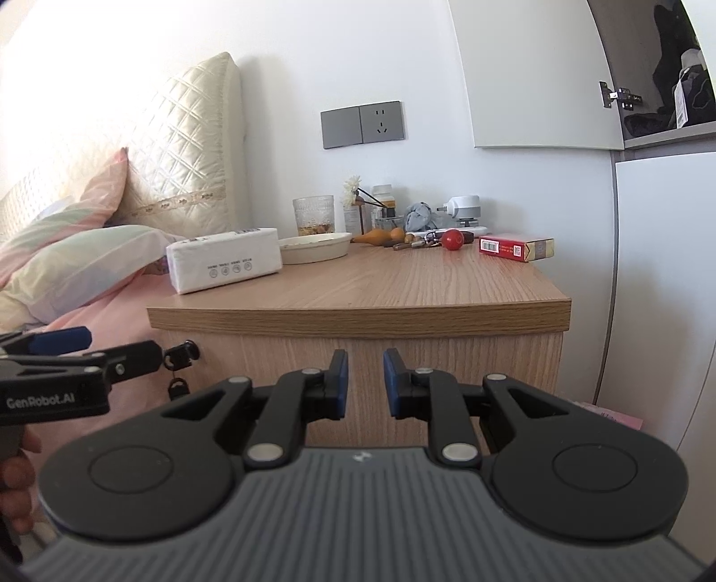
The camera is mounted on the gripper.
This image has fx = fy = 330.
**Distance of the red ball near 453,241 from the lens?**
~43.8 cm

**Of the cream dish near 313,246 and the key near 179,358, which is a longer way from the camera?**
the cream dish

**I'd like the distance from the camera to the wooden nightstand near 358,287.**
~30.2 cm

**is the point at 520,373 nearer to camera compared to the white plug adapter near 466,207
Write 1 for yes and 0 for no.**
1

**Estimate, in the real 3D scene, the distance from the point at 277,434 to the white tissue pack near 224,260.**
~33.3 cm

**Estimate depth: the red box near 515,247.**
~33.8 cm

